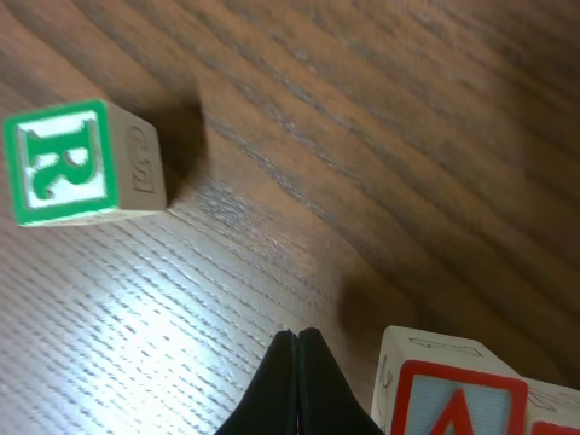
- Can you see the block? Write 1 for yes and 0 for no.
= 1
